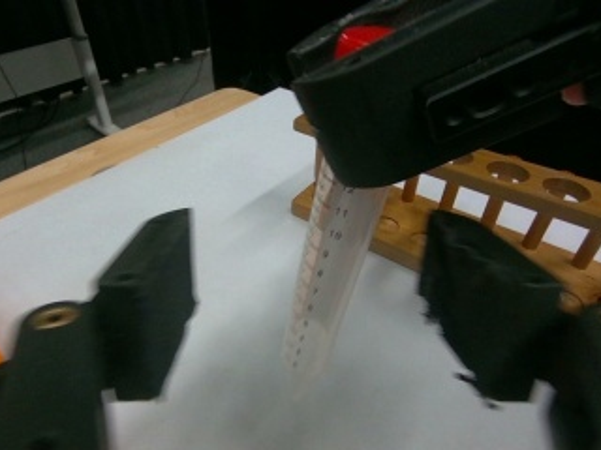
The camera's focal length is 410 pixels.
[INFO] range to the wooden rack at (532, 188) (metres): 0.23
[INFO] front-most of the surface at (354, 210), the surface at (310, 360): surface at (354, 210)
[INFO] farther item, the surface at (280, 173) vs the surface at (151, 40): surface at (151, 40)
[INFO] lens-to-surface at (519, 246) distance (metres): 0.30
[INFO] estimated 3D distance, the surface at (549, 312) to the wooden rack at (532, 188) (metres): 0.18
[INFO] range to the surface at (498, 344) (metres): 0.07
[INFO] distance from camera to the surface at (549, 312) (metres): 0.07
